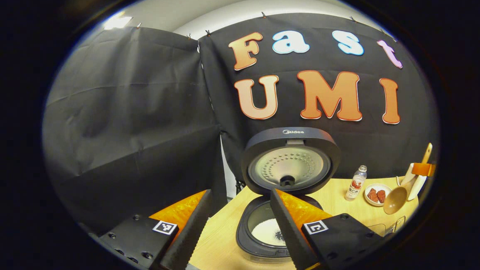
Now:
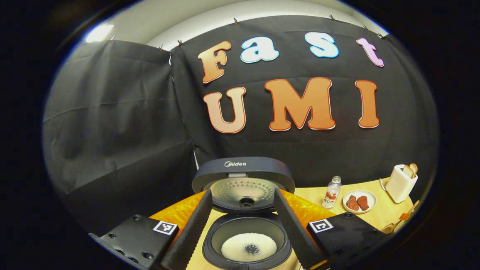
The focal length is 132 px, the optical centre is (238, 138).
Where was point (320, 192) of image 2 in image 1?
[343, 184]
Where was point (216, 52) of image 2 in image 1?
[247, 42]
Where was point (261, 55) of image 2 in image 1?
[292, 47]
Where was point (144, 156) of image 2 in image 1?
[172, 137]
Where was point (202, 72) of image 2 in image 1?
[233, 59]
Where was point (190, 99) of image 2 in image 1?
[219, 86]
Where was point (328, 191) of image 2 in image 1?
[354, 180]
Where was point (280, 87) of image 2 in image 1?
[311, 77]
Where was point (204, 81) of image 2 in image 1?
[236, 68]
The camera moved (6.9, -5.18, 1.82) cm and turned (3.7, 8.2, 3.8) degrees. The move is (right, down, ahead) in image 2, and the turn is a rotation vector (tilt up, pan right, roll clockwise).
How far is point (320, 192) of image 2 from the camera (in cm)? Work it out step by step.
In image 1: (343, 184)
Lens distortion: too large to triangulate
Depth ≈ 55.5 cm
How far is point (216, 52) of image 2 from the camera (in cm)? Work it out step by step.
In image 1: (247, 42)
Lens distortion: too large to triangulate
Depth ≈ 79.1 cm
